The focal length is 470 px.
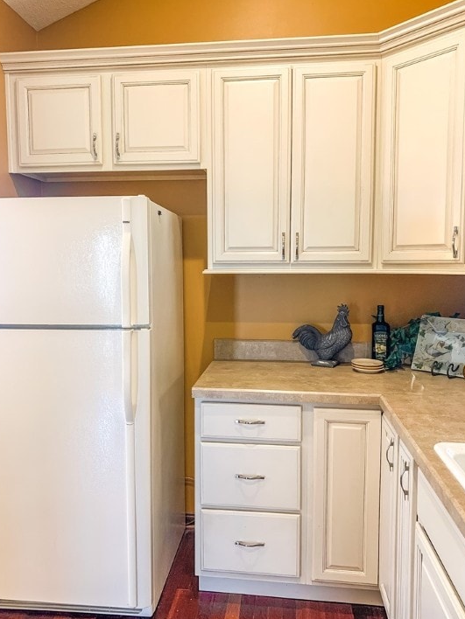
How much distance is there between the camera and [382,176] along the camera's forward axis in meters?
2.02

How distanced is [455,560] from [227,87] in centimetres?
193

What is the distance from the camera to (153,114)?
2.12 meters

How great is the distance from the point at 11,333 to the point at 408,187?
1705mm

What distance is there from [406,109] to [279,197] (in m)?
0.62

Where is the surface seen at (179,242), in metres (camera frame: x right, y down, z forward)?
(-0.27, -0.34, 2.38)

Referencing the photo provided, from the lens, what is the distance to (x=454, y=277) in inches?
90.3

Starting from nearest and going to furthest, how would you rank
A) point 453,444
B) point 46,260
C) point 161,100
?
point 453,444
point 46,260
point 161,100

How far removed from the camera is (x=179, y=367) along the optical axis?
2401 millimetres

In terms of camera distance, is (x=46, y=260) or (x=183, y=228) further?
(x=183, y=228)

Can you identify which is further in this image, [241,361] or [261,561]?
[241,361]

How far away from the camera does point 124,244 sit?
1.72 m

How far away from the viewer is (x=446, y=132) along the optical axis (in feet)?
6.08

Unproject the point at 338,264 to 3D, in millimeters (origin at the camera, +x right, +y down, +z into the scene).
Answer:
(474, -202, 2096)

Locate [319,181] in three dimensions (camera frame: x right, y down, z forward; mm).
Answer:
(382, -566, 2059)

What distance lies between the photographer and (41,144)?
7.22 ft

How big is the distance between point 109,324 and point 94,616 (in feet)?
3.99

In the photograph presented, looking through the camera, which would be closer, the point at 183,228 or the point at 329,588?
the point at 329,588

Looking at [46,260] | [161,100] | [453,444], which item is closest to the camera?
[453,444]

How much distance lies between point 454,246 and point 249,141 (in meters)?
0.98

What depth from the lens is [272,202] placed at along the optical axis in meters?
2.09

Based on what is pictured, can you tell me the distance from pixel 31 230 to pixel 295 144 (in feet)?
3.81

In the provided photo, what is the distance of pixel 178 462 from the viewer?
92.7 inches
